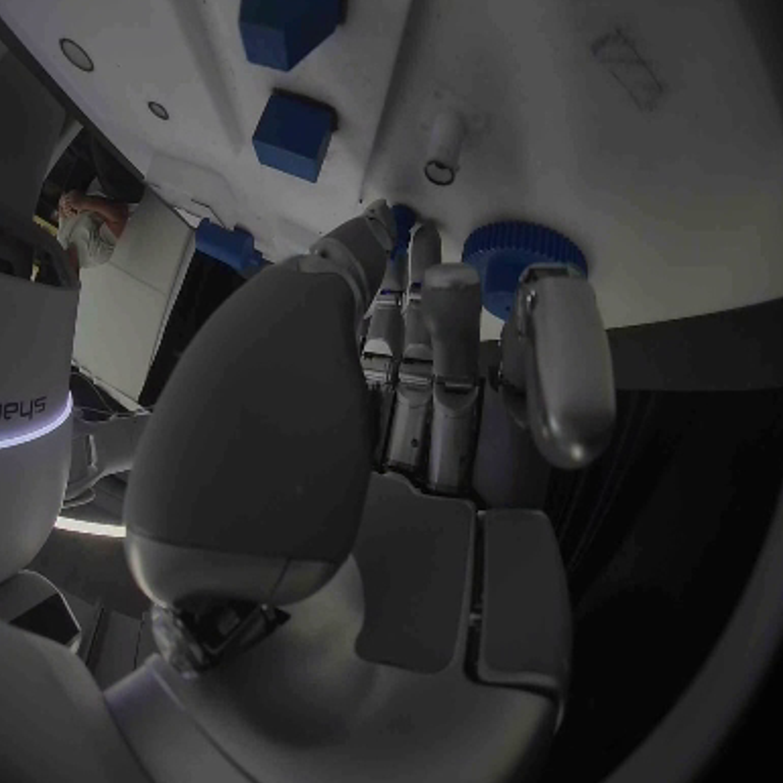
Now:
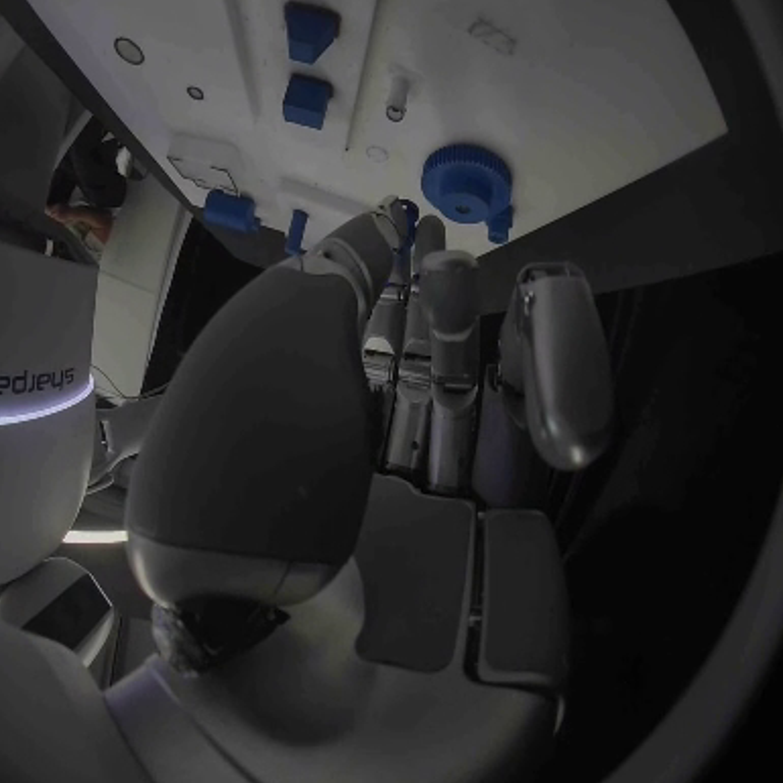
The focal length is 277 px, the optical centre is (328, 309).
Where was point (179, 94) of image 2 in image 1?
[142, 110]
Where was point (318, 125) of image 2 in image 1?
[311, 173]
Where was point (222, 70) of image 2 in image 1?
[181, 80]
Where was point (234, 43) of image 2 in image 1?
[188, 41]
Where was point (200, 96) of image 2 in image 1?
[164, 115]
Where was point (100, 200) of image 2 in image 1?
[117, 193]
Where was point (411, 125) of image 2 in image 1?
[460, 188]
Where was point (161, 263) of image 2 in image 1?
[173, 265]
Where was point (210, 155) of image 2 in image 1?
[191, 185]
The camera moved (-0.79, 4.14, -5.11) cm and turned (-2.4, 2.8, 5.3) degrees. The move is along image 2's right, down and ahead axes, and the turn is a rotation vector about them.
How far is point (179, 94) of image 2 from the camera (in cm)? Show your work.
Match in image 1: (142, 110)
Lens distortion: too large to triangulate
Estimated depth ≈ 15.9 cm
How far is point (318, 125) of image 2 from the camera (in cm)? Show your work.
Match in image 1: (311, 173)
Lens distortion: too large to triangulate
Estimated depth ≈ 13.6 cm
